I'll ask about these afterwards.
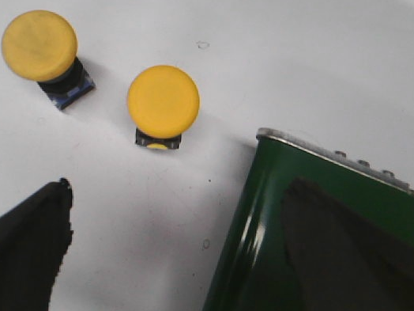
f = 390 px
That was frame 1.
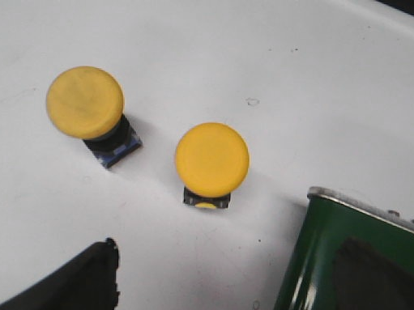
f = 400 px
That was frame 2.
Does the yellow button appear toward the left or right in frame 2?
left
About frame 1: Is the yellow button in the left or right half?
left
